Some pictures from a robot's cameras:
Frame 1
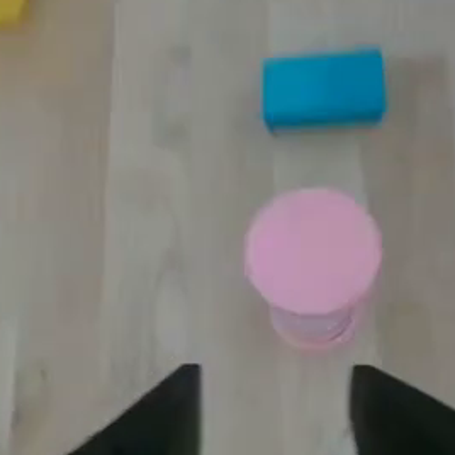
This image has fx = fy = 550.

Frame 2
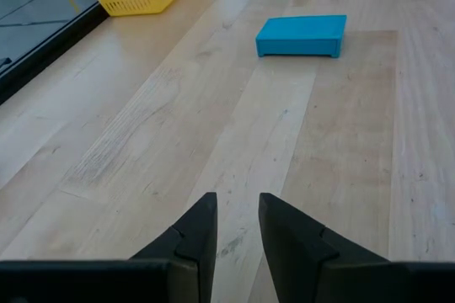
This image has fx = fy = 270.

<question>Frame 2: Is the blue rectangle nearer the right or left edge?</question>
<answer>right</answer>
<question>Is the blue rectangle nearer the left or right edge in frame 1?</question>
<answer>right</answer>
